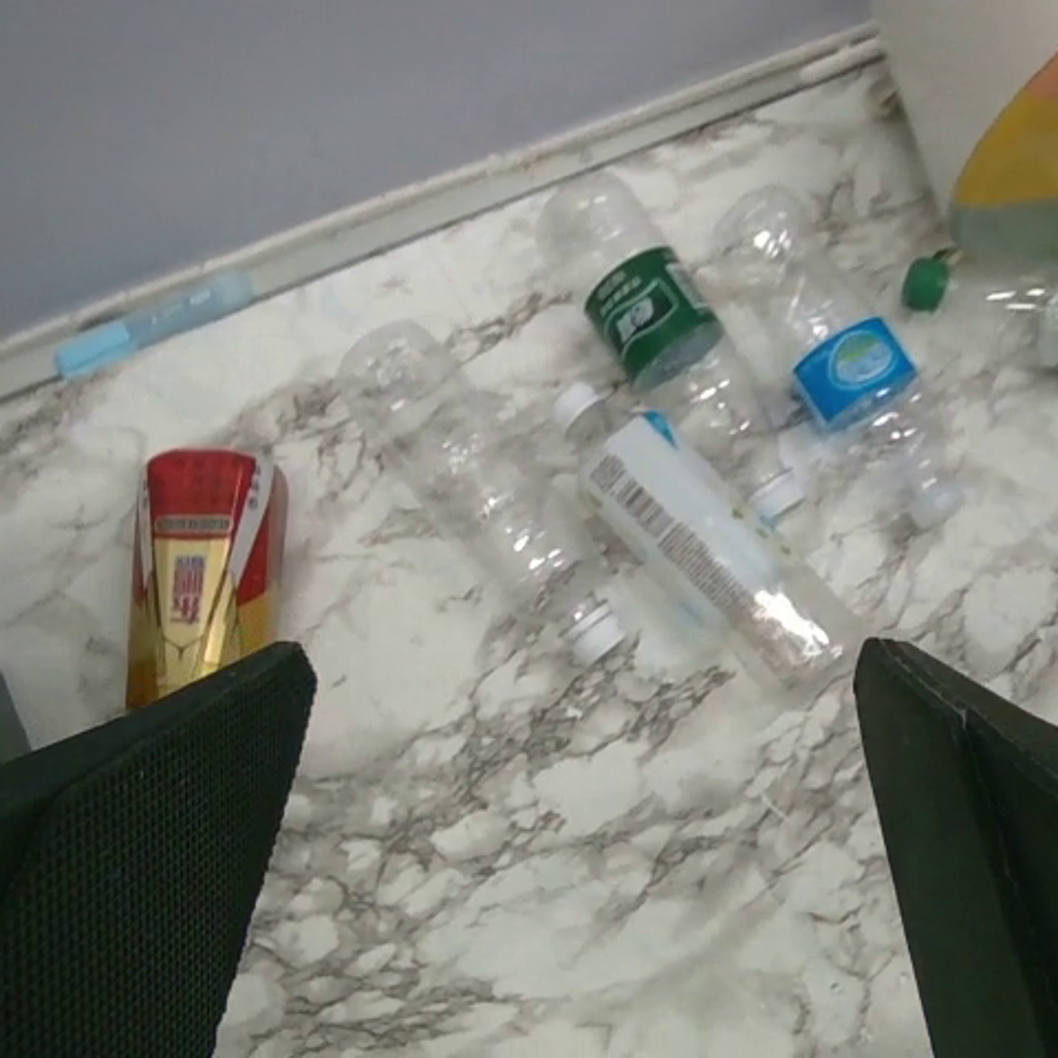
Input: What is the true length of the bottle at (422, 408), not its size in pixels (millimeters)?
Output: around 239 mm
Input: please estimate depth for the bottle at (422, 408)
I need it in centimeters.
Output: I'd say 56.3 cm.
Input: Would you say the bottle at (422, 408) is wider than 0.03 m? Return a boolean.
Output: true
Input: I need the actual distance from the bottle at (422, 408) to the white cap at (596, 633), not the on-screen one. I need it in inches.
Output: Best guess: 6.6 in.
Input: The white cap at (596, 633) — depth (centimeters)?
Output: The camera is 53.3 cm from the white cap at (596, 633).
